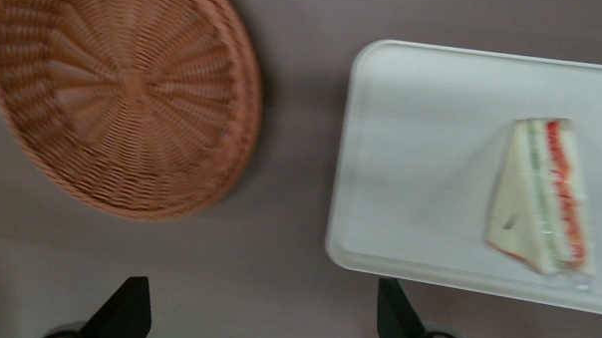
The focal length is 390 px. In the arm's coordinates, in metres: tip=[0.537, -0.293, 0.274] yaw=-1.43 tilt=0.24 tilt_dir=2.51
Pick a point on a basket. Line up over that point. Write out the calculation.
Basket: pixel (124, 74)
Where the gripper would land: (324, 123)
Error right in the image ≈ -0.221 m
Error up in the image ≈ 0.052 m
Image right, in the arm's axes = (cos(yaw), sin(yaw)) = (cos(-1.43), sin(-1.43)) = (0.140, -0.990)
Image up, in the arm's axes = (-sin(yaw), cos(yaw)) = (0.990, 0.140)
Move = error right · image right + error up · image up = -0.221 · (0.140, -0.990) + 0.052 · (0.990, 0.140) = (0.021, 0.226) m
Target = tip + move = (0.537, -0.293) + (0.021, 0.226) = (0.558, -0.067) m
Distance to move = √(0.021² + 0.226²) = 0.227 m
Lined up to begin with (within 0.02 m)? 0.227 ≥ 0.02, so no
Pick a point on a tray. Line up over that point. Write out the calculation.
Tray: pixel (442, 113)
Where the gripper would land: (324, 123)
Error right in the image ≈ 0.118 m
Error up in the image ≈ 0.015 m
Image right, in the arm's axes = (cos(yaw), sin(yaw)) = (cos(-1.43), sin(-1.43)) = (0.140, -0.990)
Image up, in the arm's axes = (-sin(yaw), cos(yaw)) = (0.990, 0.140)
Move = error right · image right + error up · image up = 0.118 · (0.140, -0.990) + 0.015 · (0.990, 0.140) = (0.031, -0.115) m
Target = tip + move = (0.537, -0.293) + (0.031, -0.115) = (0.568, -0.408) m
Distance to move = √(0.031² + (-0.115)²) = 0.119 m
Lined up to begin with (within 0.02 m)? 0.119 ≥ 0.02, so no
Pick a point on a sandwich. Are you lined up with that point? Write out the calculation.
Sandwich: pixel (542, 197)
Where the gripper would land: (324, 123)
Error right in the image ≈ 0.199 m
Error up in the image ≈ -0.045 m
Image right, in the arm's axes = (cos(yaw), sin(yaw)) = (cos(-1.43), sin(-1.43)) = (0.140, -0.990)
Image up, in the arm's axes = (-sin(yaw), cos(yaw)) = (0.990, 0.140)
Move = error right · image right + error up · image up = 0.199 · (0.140, -0.990) + (-0.045) · (0.990, 0.140) = (-0.017, -0.203) m
Target = tip + move = (0.537, -0.293) + (-0.017, -0.203) = (0.520, -0.496) m
Distance to move = √((-0.017)² + (-0.203)²) = 0.204 m
Lined up (within 0.02 m)? 0.204 ≥ 0.02, so no
